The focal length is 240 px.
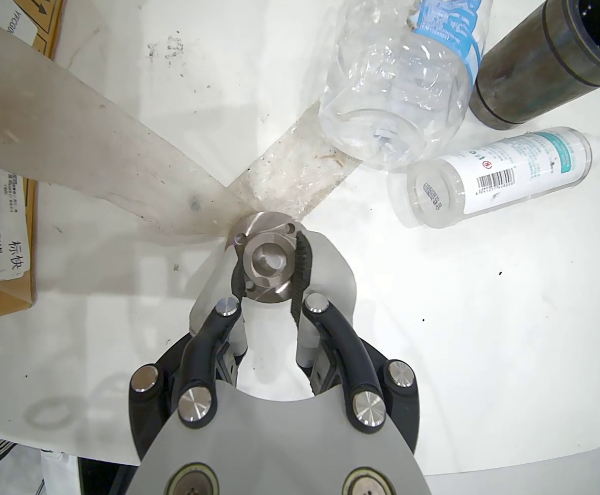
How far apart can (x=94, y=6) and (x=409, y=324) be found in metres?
0.300

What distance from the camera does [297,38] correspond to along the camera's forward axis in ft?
0.480

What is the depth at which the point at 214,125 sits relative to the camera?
0.144 meters

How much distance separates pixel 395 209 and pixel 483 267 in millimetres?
74

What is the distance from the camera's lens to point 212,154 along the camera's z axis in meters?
0.145

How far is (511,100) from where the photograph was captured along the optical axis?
0.129 meters

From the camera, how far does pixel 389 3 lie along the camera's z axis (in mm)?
100

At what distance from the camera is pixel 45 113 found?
5.15 inches

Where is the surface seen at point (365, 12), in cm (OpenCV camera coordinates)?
(3.0, -10.8, 10.2)

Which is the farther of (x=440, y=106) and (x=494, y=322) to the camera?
(x=494, y=322)

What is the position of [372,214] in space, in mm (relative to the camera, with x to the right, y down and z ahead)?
(45, -21, 155)

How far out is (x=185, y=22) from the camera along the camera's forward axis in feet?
0.460

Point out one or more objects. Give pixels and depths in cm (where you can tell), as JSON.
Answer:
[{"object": "white labelled bottle", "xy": [496, 176], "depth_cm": 11.8}, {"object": "dark metal cylinder", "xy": [541, 63]}, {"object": "small round metal flange", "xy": [265, 265], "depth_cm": 11.3}, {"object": "crushed clear water bottle", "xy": [399, 84]}]

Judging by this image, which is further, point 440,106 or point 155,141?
point 155,141

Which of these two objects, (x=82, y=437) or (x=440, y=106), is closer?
(x=440, y=106)

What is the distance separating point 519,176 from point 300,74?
140mm

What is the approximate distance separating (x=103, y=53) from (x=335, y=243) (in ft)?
0.634

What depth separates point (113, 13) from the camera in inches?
5.34
